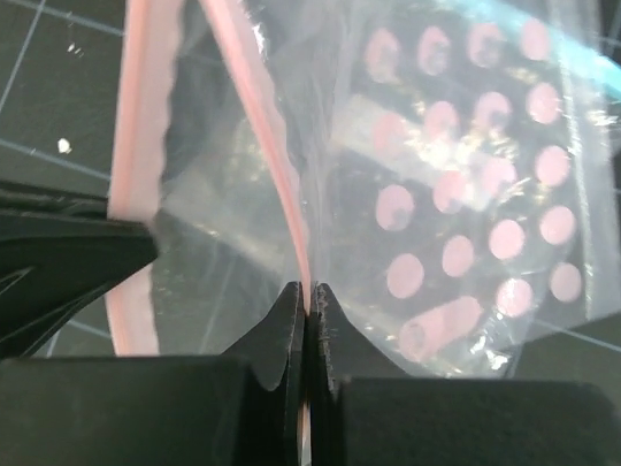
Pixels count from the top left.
Give me the range from the camera to the point at (454,256).
(1) 0.13 m
(2) 0.20 m
(3) 0.47 m
(4) 0.31 m
4
Please tell me the depth of the point at (52,234) as seen from the camera.
(1) 0.16 m
(2) 0.11 m
2
From the point at (288,315), how far is the point at (454,256)?
(1) 0.22 m
(2) 0.32 m
1
How much more depth does the point at (148,233) have than the point at (288,315)?
(1) 0.02 m
(2) 0.01 m
1
Can you estimate how far the point at (115,43) is from the point at (52,234)?
(1) 0.29 m
(2) 0.14 m
1
How long would a straight line from the point at (148,233) to the point at (516,41) be?
(1) 0.60 m
(2) 0.30 m
(3) 1.19 m
(4) 2.36 m
2
